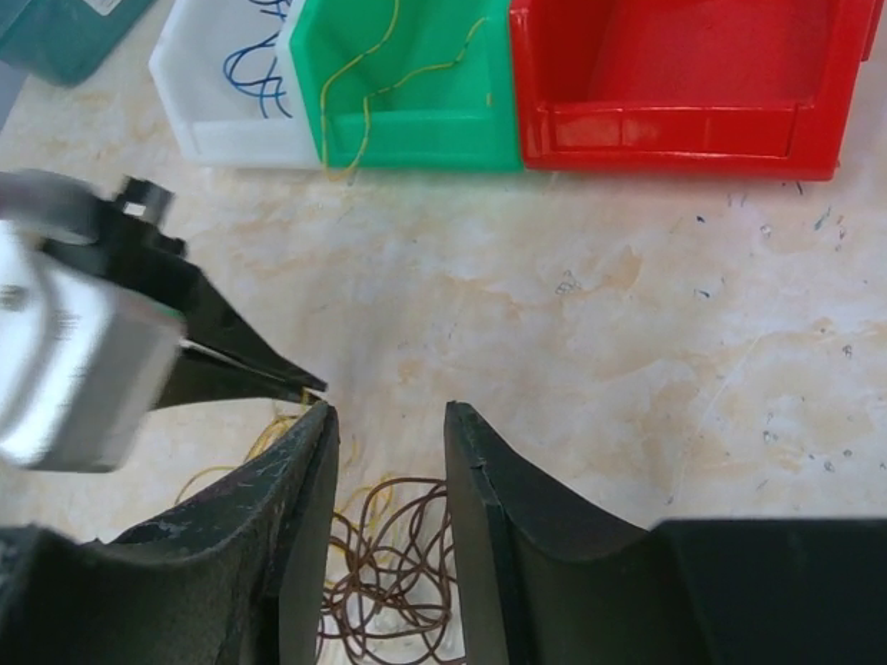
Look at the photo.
<question>Would you say the shallow white plastic bin at (229,135) is left or right of the gripper?</question>
<answer>Left.</answer>
<question>how far forward must the claw go to be level with the red plastic bin at (684,75)</question>
<answer>0.193 m.</answer>
<question>How far must the jaws travel forward to reach the level of the green plastic bin at (445,127)?</question>
<answer>0.180 m.</answer>
<question>is it lined up with the green plastic bin at (445,127) within 0.03 m or not</question>
<answer>No.</answer>
<question>How far in the gripper's pointing direction does the shallow white plastic bin at (229,135) lie beyond the fingertips?</question>
<answer>0.253 m.</answer>
<question>Is the target, the red plastic bin at (684,75), left or right of where the fingers are?</question>
<answer>Right.</answer>
